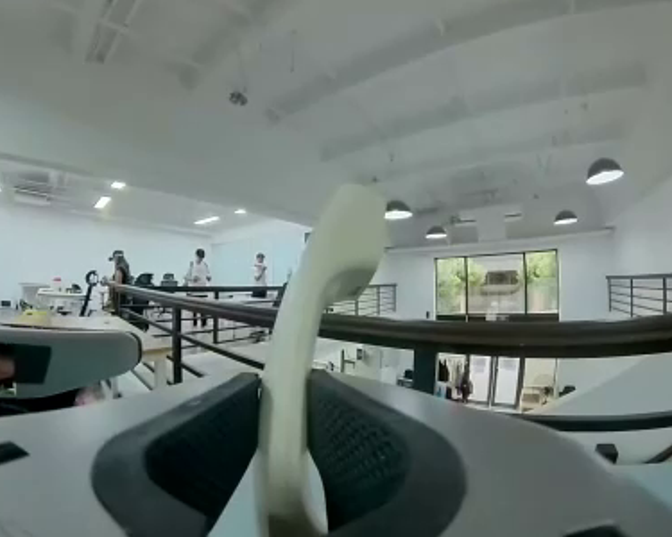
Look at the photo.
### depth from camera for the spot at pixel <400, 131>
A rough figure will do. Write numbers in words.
Four hundred fourteen centimetres.

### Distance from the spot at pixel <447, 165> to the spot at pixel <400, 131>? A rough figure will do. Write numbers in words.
One hundred twenty centimetres.

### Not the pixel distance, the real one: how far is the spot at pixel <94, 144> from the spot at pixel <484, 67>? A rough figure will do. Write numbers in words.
Four hundred eighty-two centimetres.

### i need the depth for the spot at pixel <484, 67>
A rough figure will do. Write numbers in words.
Two hundred seventy-four centimetres.

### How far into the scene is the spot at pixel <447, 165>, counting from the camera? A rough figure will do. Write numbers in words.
Four hundred seventy-one centimetres.

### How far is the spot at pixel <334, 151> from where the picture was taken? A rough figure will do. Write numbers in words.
Four hundred seventy-one centimetres.

